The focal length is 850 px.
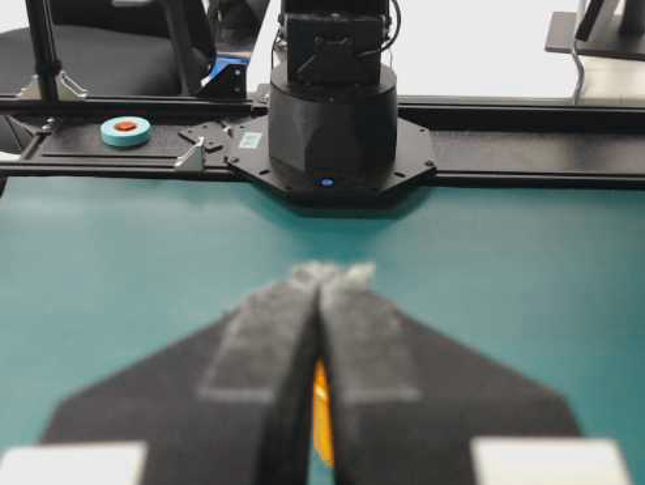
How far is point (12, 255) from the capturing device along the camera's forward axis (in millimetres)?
677

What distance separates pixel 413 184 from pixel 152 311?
27.8 cm

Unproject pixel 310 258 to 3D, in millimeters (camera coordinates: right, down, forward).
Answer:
(-10, 13, 682)

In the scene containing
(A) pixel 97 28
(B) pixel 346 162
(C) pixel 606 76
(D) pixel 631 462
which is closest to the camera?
(D) pixel 631 462

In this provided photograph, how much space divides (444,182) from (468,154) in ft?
0.195

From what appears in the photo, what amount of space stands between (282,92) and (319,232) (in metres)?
0.120

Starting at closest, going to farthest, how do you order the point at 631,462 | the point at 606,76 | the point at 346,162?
the point at 631,462 < the point at 346,162 < the point at 606,76

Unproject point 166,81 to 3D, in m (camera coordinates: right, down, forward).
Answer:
(-0.310, -0.319, 1.699)

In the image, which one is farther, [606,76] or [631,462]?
[606,76]

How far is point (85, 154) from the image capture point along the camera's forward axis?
827 millimetres

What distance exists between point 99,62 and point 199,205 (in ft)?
3.403

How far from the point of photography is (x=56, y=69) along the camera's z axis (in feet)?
2.924

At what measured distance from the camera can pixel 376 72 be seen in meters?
0.696

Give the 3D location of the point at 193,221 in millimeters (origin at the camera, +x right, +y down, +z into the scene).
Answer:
(-110, -18, 725)

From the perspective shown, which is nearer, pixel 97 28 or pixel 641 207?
pixel 641 207

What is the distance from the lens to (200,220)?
2.385ft

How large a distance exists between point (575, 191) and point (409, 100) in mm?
211

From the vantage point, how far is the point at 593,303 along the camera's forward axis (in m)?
0.641

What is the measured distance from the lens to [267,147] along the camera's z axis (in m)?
0.794

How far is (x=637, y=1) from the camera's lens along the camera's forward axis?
122.5 centimetres

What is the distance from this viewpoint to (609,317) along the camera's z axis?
62.6cm

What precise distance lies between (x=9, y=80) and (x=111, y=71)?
0.200 metres

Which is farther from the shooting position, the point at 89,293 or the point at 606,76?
the point at 606,76
